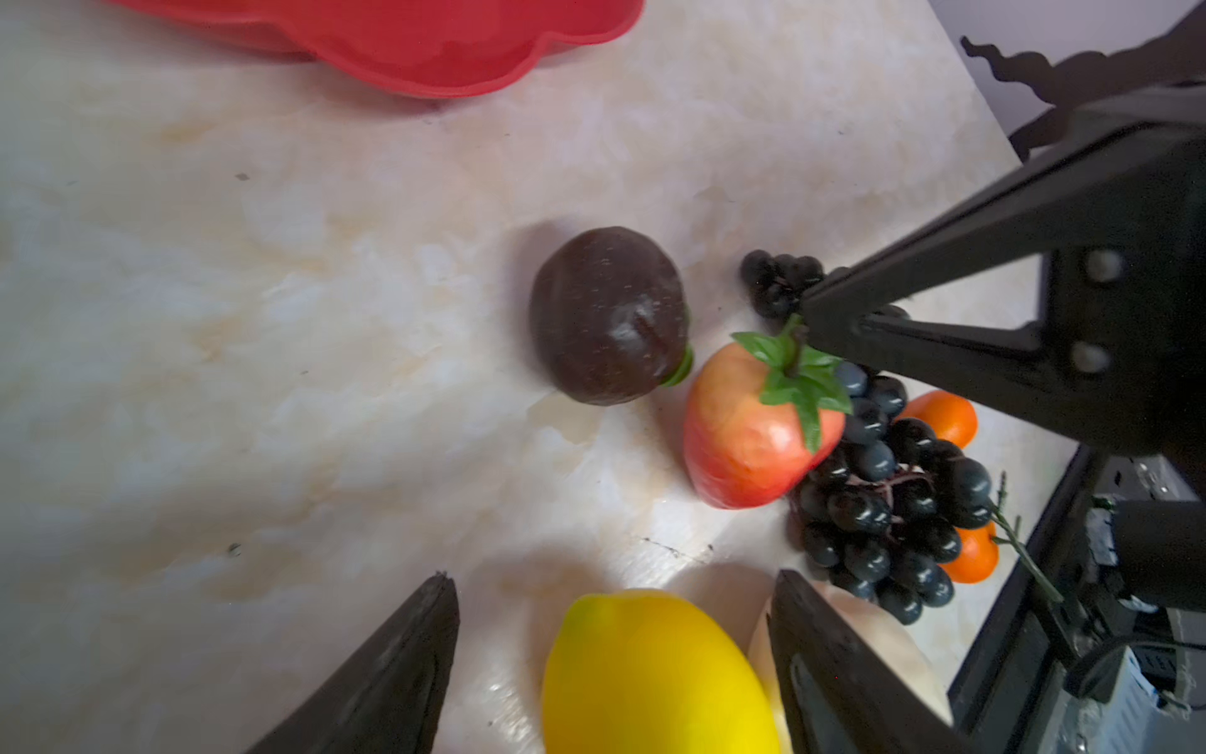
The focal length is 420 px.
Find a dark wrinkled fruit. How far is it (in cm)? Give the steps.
Position in the image: (605, 307)
Opposite edges: (533, 339), (683, 292)
Apparent size = sqrt((683 - 533)**2 + (339 - 292)**2) = 157 px
Physical size ~ 5.5 cm
Depth = focal length * physical size / apparent size = 420 * 5.5 / 157 = 14.7 cm
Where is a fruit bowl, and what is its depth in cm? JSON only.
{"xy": [424, 48], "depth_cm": 19.2}
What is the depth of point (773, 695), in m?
0.137
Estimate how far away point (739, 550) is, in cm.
19.7
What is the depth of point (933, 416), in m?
0.227
